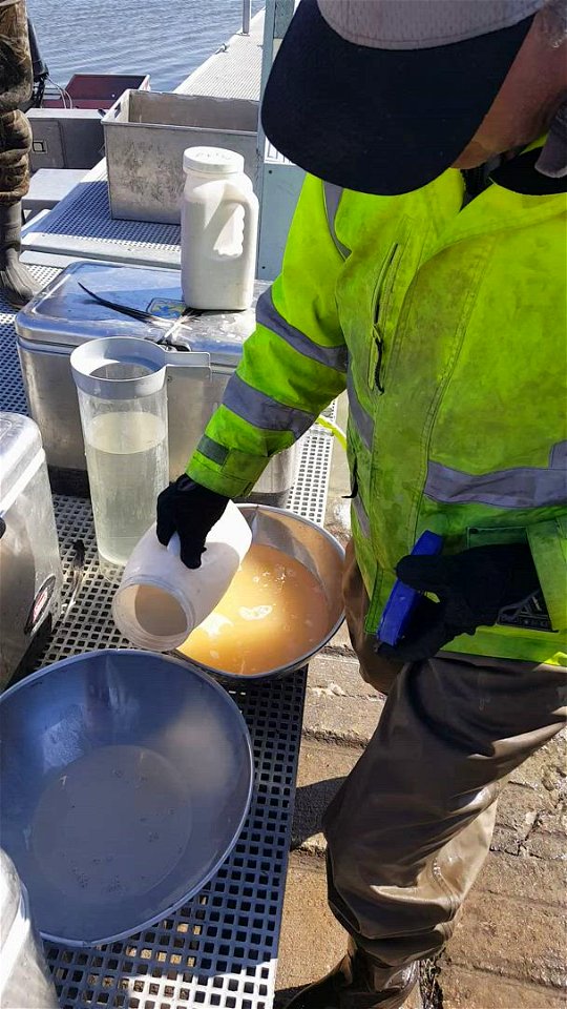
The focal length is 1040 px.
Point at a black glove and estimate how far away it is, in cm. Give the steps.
Position in the image: (460, 594)
Endpoints: (378, 646), (529, 552)
Span in pixels = sqrt((529 - 378)^2 + (646 - 552)^2) = 178 px
Physical span: about 18.9 cm
Depth = focal length * physical span / span in pixels = 1040 * 18.9 / 178 = 110.4 cm
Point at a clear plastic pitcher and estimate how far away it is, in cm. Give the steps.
Position in the image: (123, 437)
Endpoints: (112, 578), (127, 336)
Span in pixels = sqrt((127 - 112)^2 + (578 - 336)^2) = 242 px
Physical span: about 34.8 cm
Depth = focal length * physical span / span in pixels = 1040 * 34.8 / 242 = 149.6 cm
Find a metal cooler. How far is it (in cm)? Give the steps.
Position in the image: (131, 318)
Endpoints: (20, 312), (297, 451)
Span in pixels = sqrt((297 - 20)^2 + (451 - 312)^2) = 310 px
Physical span: about 48.0 cm
Depth = focal length * physical span / span in pixels = 1040 * 48.0 / 310 = 161.0 cm
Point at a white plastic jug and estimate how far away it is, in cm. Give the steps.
Position in the image: (216, 229)
Endpoints: (214, 147), (223, 309)
Span in pixels = sqrt((223 - 214)^2 + (309 - 147)^2) = 162 px
Physical span: about 24.7 cm
Depth = focal length * physical span / span in pixels = 1040 * 24.7 / 162 = 158.6 cm
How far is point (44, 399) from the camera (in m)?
1.611
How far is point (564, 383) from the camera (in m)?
1.035
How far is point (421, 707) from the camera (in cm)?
119.9
